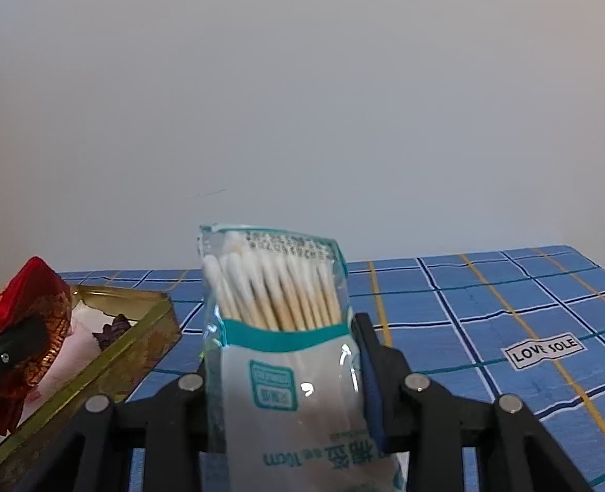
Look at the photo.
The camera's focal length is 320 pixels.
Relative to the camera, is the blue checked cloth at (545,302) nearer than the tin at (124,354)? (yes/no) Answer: No
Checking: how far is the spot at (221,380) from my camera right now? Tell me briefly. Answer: About 7.9 cm.
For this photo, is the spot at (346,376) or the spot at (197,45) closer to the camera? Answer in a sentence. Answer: The spot at (346,376) sits closer.
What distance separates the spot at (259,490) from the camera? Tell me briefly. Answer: Roughly 6.8 cm.
